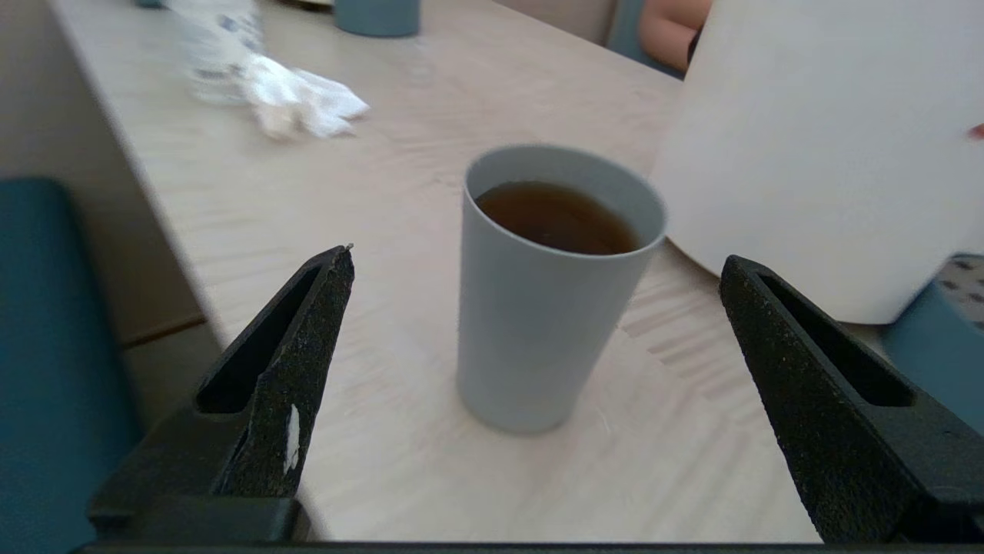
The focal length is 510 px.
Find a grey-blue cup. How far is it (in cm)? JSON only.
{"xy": [545, 292], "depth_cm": 18.0}
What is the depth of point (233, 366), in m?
0.086
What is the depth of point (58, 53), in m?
0.817
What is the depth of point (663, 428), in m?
0.262
